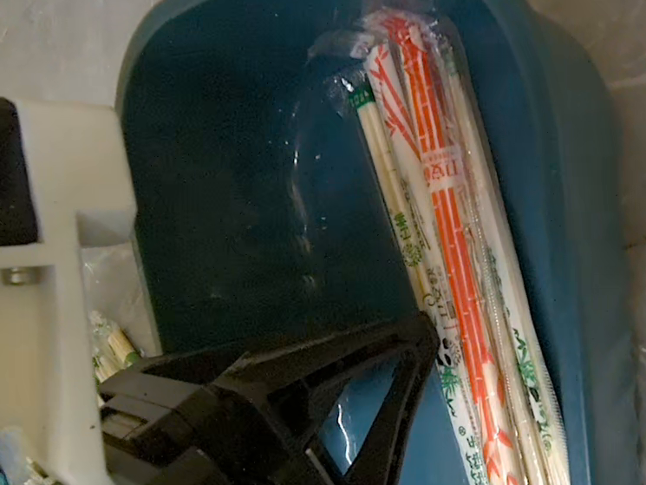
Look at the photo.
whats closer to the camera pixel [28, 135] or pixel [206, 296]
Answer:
pixel [28, 135]
